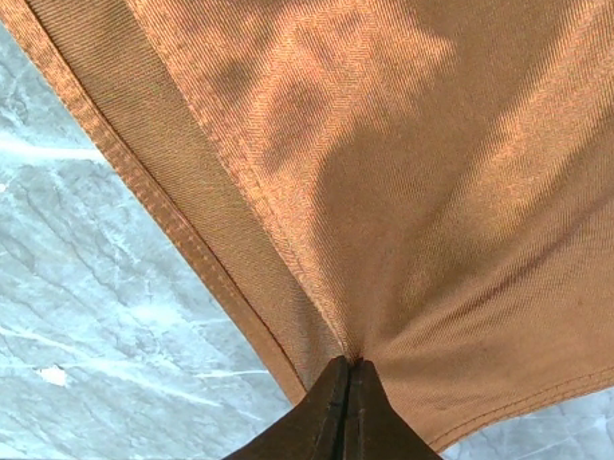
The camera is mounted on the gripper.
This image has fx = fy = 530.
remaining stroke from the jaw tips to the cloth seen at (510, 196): 2.7 centimetres
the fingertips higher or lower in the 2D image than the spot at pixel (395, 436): Higher
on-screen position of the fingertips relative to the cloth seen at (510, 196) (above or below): Below
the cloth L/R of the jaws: Right
